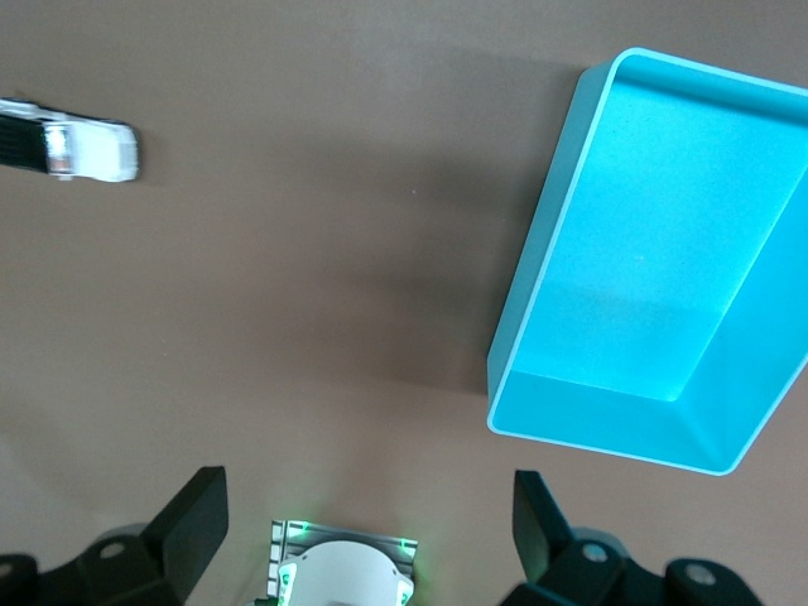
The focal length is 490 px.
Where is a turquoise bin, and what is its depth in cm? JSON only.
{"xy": [652, 335], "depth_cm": 50.6}
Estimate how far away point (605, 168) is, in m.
0.437
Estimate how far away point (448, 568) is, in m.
0.675
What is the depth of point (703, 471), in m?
0.450
